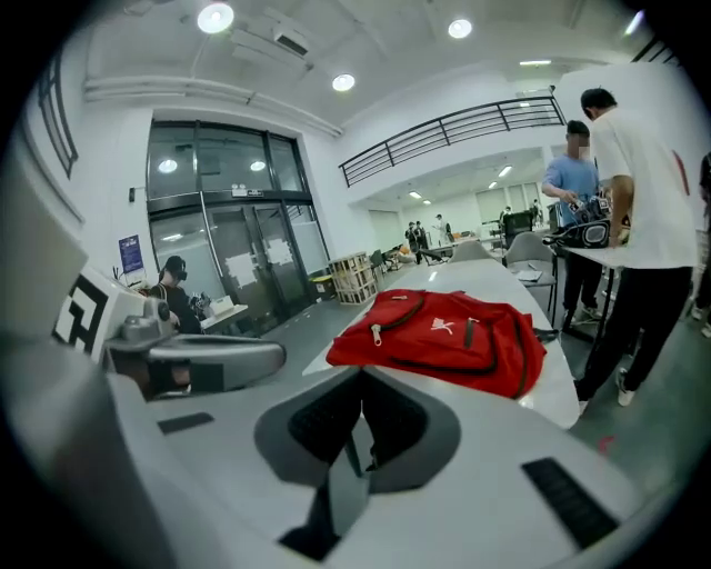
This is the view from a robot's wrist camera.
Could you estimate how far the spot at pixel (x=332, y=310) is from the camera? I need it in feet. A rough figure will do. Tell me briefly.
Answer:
From the viewpoint of this photo, the spot at pixel (x=332, y=310) is 10 feet away.
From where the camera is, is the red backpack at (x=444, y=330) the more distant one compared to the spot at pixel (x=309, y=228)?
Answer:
no
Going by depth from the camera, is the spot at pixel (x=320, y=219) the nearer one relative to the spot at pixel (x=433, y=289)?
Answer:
no
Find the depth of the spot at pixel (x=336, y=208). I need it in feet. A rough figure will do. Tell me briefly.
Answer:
The range from the camera to the spot at pixel (x=336, y=208) is 14 feet.
